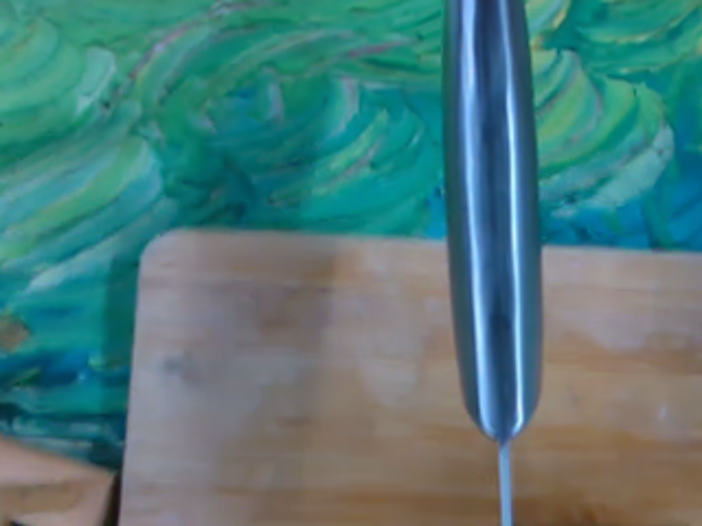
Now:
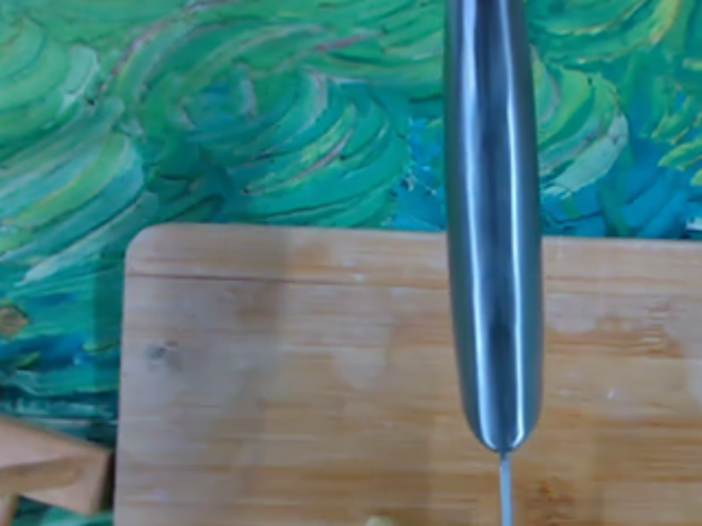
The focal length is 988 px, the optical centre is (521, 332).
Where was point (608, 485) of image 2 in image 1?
[658, 513]
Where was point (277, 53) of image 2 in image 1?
[306, 58]
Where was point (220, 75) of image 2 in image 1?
[246, 79]
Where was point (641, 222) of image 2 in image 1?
[688, 237]
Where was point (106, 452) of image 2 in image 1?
[111, 475]
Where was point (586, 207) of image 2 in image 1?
[631, 222]
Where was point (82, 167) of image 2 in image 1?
[95, 171]
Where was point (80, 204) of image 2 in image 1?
[91, 210]
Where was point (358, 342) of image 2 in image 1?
[389, 357]
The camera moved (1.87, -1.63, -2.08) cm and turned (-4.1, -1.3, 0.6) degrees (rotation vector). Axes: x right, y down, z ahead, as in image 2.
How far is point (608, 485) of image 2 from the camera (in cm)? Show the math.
In image 1: (658, 513)
Lens distortion: small
With the camera's turn undone = (658, 513) rotated by (4.1, 1.3, -0.6) degrees = (681, 440)
Parallax in x = 681 - 608 = 73 px
Pixels from centre = 681 - 521 = 160 px
Depth = (focal length * move right - pixels from centre * move ahead) / parallax = (988 * 1.87 - 160 * (-2.08)) / 73 = (1847.56 - (-332.8)) / 73 = 2180.36 / 73 = 29.9 cm
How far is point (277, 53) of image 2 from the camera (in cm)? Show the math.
In image 1: (306, 58)
Lens distortion: small
With the camera's turn undone = (306, 58) rotated by (4.1, 1.3, -0.6) degrees = (321, -16)
Parallax in y = -16 - 53 = -69 px
Pixels from centre = -16 - 332 = -348 px
Depth = (focal length * move down - pixels from centre * move ahead) / parallax = (988 * (-1.63) - (-348) * (-2.08)) / (-69) = (-1610.44 - 723.84) / (-69) = -2334.28 / (-69) = 33.8 cm
